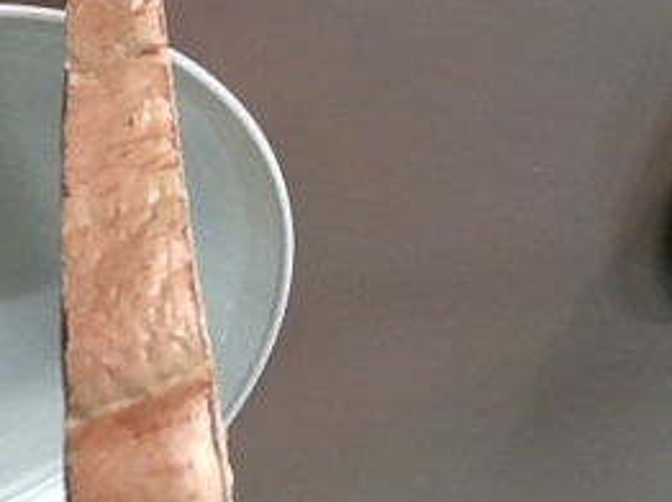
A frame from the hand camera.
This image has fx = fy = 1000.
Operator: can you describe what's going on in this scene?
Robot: a wrinkled tan strip, a bit like tape, runs from top to bottom on the left side. behind it is part of a pale grey-green round dish on a plain brownish-grey surface. there's a dark blurry shape at the right edge.
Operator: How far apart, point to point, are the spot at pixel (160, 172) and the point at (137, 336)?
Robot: Around 0.028 m, point to point.
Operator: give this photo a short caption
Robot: tan wrinkled strip over a round dish
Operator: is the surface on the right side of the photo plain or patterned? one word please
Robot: plain
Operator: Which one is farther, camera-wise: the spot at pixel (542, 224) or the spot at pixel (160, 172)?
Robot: Probably the spot at pixel (542, 224).
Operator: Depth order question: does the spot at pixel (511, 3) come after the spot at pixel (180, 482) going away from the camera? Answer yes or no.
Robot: yes
